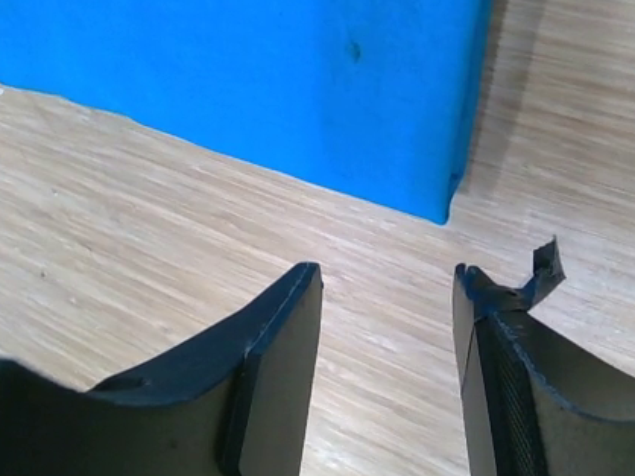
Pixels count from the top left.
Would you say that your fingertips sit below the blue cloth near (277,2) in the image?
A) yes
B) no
A) yes
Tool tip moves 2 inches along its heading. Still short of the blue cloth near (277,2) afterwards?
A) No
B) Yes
B) Yes
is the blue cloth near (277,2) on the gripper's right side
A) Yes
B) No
B) No
